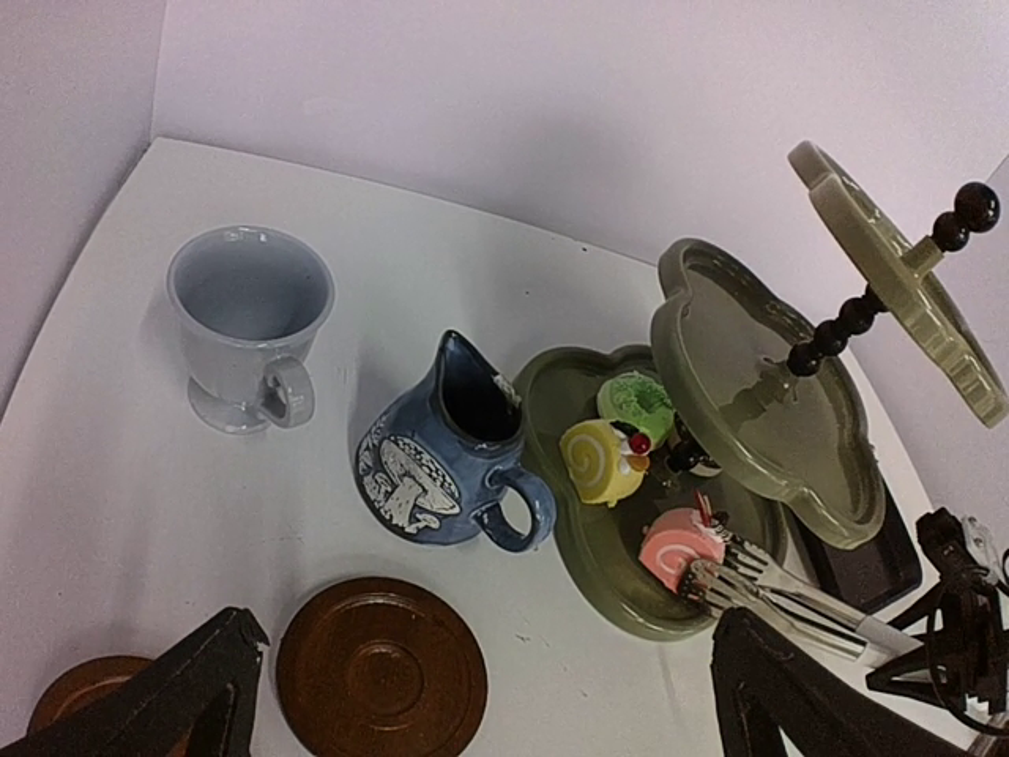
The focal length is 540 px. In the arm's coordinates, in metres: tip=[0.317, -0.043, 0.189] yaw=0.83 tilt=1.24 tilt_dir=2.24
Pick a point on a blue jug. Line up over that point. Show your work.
Blue jug: pixel (440, 458)
Going straight down, the gripper lands at: (331, 717)
Error right in the image ~ 0.028 m
Error up in the image ~ 0.125 m
Image right, in the arm's axes = (cos(yaw), sin(yaw)) = (cos(0.83), sin(0.83)) = (0.675, 0.738)
Image up, in the arm's axes = (-sin(yaw), cos(yaw)) = (-0.738, 0.675)
Move = error right * image right + error up * image up = 0.028 * (0.675, 0.738) + 0.125 * (-0.738, 0.675) = (-0.073, 0.105) m
Goal = tip + move = (0.317, -0.043) + (-0.073, 0.105) = (0.244, 0.062) m
Length of the move = sqrt((-0.073)**2 + 0.105**2) = 0.128 m
Lined up before the move (within 0.02 m)? 0.128 >= 0.02, so no
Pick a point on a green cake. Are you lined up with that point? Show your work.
Green cake: pixel (639, 402)
Going straight down, the gripper lands at: (331, 717)
Error right in the image ~ 0.197 m
Error up in the image ~ 0.241 m
Image right, in the arm's axes = (cos(yaw), sin(yaw)) = (cos(0.83), sin(0.83)) = (0.675, 0.738)
Image up, in the arm's axes = (-sin(yaw), cos(yaw)) = (-0.738, 0.675)
Move = error right * image right + error up * image up = 0.197 * (0.675, 0.738) + 0.241 * (-0.738, 0.675) = (-0.045, 0.308) m
Goal = tip + move = (0.317, -0.043) + (-0.045, 0.308) = (0.272, 0.265) m
Length of the move = sqrt((-0.045)**2 + 0.308**2) = 0.311 m
Lined up (within 0.02 m)? 0.311 >= 0.02, so no
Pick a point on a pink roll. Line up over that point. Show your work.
Pink roll: pixel (681, 548)
Going straight down, the gripper lands at: (331, 717)
Error right in the image ~ 0.201 m
Error up in the image ~ 0.112 m
Image right, in the arm's axes = (cos(yaw), sin(yaw)) = (cos(0.83), sin(0.83)) = (0.675, 0.738)
Image up, in the arm's axes = (-sin(yaw), cos(yaw)) = (-0.738, 0.675)
Move = error right * image right + error up * image up = 0.201 * (0.675, 0.738) + 0.112 * (-0.738, 0.675) = (0.053, 0.224) m
Goal = tip + move = (0.317, -0.043) + (0.053, 0.224) = (0.370, 0.181) m
Length of the move = sqrt(0.053**2 + 0.224**2) = 0.230 m
Lined up before the move (within 0.02 m)? 0.230 >= 0.02, so no
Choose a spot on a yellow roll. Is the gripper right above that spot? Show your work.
Yellow roll: pixel (601, 458)
Going straight down, the gripper lands at: (331, 717)
Error right in the image ~ 0.149 m
Error up in the image ~ 0.176 m
Image right, in the arm's axes = (cos(yaw), sin(yaw)) = (cos(0.83), sin(0.83)) = (0.675, 0.738)
Image up, in the arm's axes = (-sin(yaw), cos(yaw)) = (-0.738, 0.675)
Move = error right * image right + error up * image up = 0.149 * (0.675, 0.738) + 0.176 * (-0.738, 0.675) = (-0.029, 0.229) m
Goal = tip + move = (0.317, -0.043) + (-0.029, 0.229) = (0.288, 0.186) m
Length of the move = sqrt((-0.029)**2 + 0.229**2) = 0.231 m
Lined up (within 0.02 m)? 0.231 >= 0.02, so no
